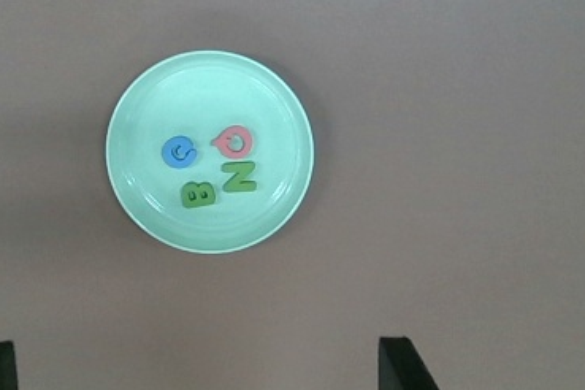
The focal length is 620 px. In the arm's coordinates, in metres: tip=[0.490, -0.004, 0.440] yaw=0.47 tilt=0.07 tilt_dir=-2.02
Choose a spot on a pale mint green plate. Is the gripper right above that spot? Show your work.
Pale mint green plate: at (205, 194)
Spot straight below the gripper: (247, 116)
Error right in the picture ≈ -0.043 m
Error up in the picture ≈ -0.078 m
Picture right, in the arm's axes = (cos(yaw), sin(yaw)) = (cos(0.47), sin(0.47)) = (0.892, 0.453)
Picture up, in the arm's axes = (-sin(yaw), cos(yaw)) = (-0.453, 0.892)
Move = error right × picture right + error up × picture up = -0.043 × (0.892, 0.453) + (-0.078) × (-0.453, 0.892) = (-0.003, -0.089) m
Target = tip + move = (0.490, -0.004) + (-0.003, -0.089) = (0.487, -0.093) m
Distance to move = √((-0.003)² + (-0.089)²) = 0.089 m
Lined up (within 0.02 m)? 0.089 ≥ 0.02, so no
